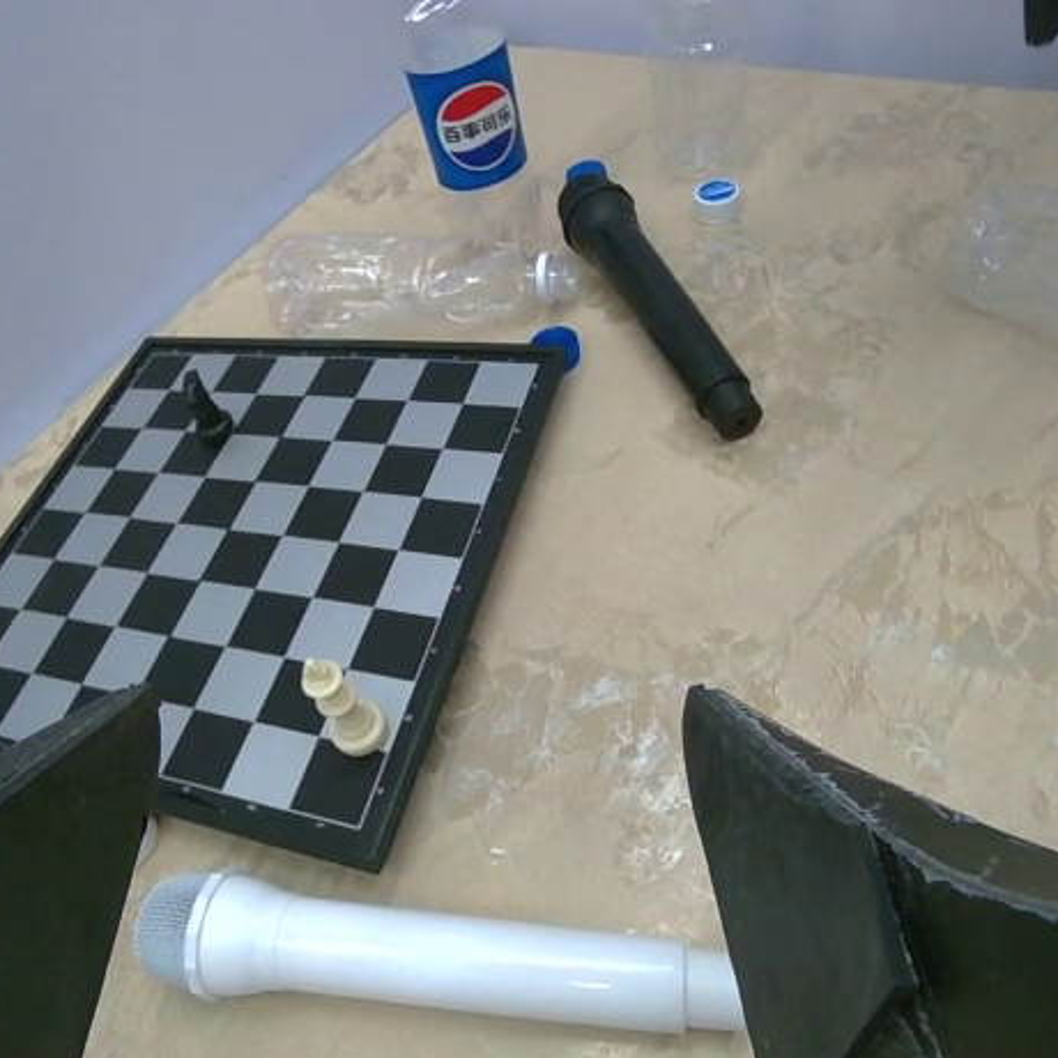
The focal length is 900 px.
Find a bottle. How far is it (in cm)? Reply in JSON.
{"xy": [353, 286], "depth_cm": 59.7}
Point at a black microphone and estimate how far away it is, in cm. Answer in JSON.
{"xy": [599, 212], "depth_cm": 56.3}
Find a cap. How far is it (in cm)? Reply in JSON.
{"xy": [716, 196], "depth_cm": 58.8}
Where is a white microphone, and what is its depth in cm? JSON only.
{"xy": [219, 932], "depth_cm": 33.8}
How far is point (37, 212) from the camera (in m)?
0.614
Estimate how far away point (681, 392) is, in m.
0.509
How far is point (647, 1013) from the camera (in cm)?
30.5
